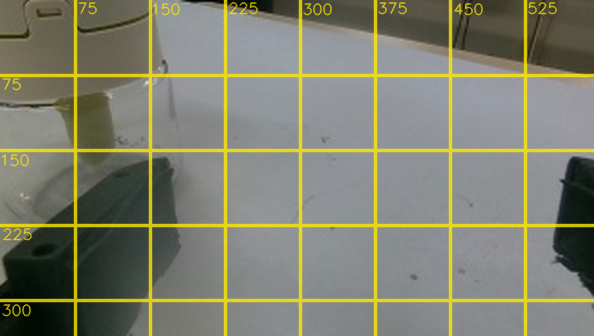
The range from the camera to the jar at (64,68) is 168 mm.
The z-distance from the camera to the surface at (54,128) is 180 mm.
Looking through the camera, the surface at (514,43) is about 1362 mm away.
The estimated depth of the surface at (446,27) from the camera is 1445 mm.
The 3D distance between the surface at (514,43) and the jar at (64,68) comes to 1507 mm.
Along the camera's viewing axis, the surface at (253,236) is 207 mm out.
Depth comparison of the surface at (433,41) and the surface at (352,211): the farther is the surface at (433,41).
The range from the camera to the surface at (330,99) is 336 mm.
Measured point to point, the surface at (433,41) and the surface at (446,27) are 69 mm apart.
